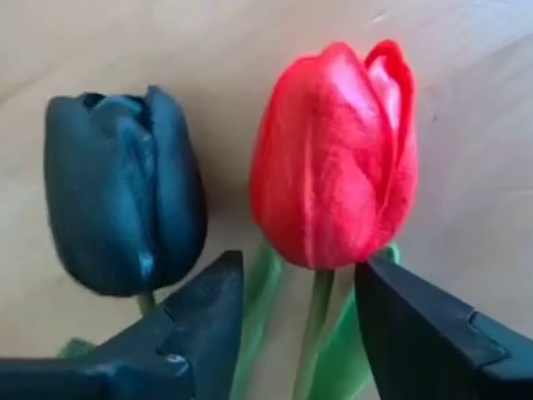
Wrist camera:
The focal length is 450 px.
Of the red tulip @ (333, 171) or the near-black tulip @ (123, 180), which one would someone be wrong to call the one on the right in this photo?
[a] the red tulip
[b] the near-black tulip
b
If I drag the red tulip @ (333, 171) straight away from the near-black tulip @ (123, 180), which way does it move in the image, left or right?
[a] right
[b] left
a
